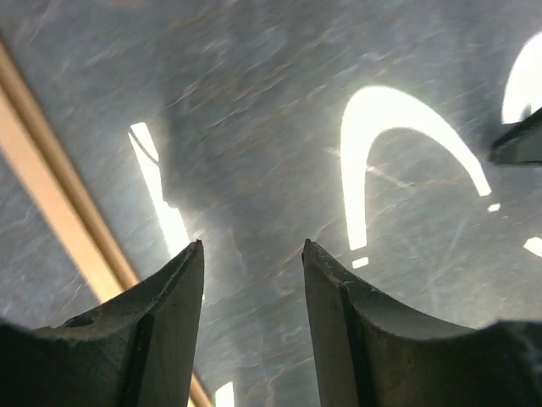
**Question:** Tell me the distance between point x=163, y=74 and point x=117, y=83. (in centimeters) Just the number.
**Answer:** 2.4

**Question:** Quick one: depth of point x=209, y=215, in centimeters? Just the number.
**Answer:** 22.3

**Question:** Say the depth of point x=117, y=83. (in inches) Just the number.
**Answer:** 7.5

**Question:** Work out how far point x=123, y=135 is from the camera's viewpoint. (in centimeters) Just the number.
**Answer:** 20.0

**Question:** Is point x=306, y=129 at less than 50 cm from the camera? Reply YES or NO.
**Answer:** YES

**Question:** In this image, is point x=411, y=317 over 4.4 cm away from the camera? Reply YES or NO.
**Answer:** YES

